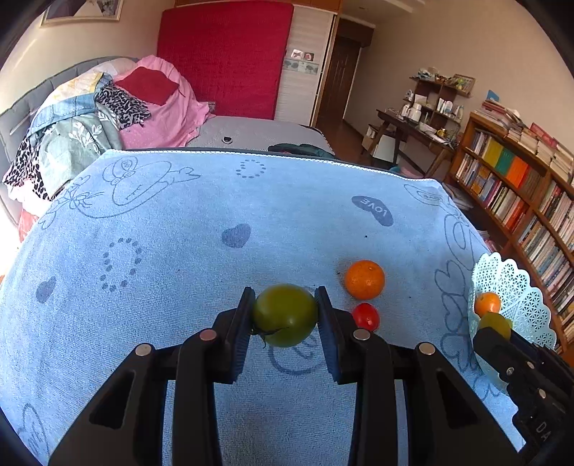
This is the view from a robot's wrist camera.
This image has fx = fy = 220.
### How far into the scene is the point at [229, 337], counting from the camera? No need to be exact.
Maybe 8 cm.

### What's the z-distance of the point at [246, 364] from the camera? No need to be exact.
The camera is 14 cm from the point at [246, 364].

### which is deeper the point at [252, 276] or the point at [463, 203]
The point at [463, 203] is deeper.

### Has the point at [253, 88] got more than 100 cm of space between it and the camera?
Yes

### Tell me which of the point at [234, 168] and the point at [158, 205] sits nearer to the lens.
I'd say the point at [158, 205].

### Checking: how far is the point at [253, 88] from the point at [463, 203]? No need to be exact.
Just about 261 cm.

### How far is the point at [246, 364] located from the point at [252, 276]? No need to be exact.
It comes to 8 cm.

